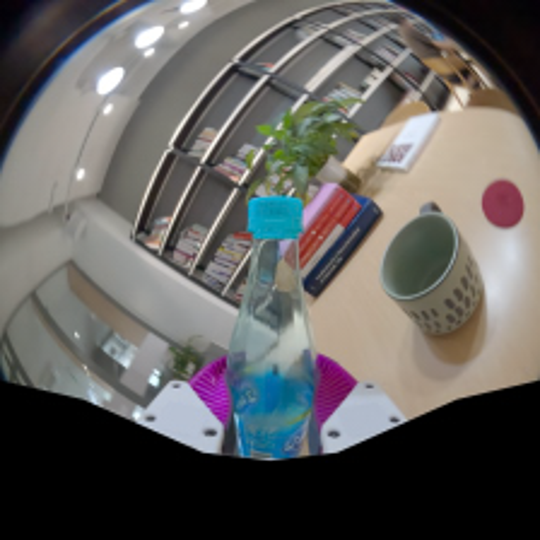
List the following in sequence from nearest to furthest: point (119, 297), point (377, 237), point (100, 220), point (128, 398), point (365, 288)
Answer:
1. point (365, 288)
2. point (377, 237)
3. point (128, 398)
4. point (100, 220)
5. point (119, 297)

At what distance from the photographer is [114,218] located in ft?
6.707

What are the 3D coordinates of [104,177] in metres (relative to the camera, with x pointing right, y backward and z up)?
(-2.241, -1.923, 1.241)

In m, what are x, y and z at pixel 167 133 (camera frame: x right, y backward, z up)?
(-1.149, -1.753, 1.503)

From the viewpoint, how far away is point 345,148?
1738mm

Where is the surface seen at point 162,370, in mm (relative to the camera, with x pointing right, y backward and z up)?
(-1302, -2070, -1209)

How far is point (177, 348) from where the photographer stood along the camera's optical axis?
2256mm

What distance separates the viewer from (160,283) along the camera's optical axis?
2.091 m

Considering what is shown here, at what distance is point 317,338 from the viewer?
387mm

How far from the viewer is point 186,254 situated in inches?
83.58

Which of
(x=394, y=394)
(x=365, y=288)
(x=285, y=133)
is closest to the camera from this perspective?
(x=394, y=394)

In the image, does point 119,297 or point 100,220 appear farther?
point 119,297

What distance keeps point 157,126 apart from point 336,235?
246.6cm

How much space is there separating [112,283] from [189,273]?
120.1 cm

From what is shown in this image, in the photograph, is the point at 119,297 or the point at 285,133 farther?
the point at 119,297

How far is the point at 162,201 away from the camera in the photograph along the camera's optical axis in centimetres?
204.8

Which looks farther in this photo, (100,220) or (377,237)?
(100,220)

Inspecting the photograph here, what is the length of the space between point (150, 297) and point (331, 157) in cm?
237.6

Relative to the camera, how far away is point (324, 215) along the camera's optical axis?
42.4 centimetres

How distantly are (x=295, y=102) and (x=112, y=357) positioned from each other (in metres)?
3.499

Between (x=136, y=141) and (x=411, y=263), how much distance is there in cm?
282.1

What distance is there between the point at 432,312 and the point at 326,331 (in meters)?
0.252

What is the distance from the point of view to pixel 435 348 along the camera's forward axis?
0.520 ft
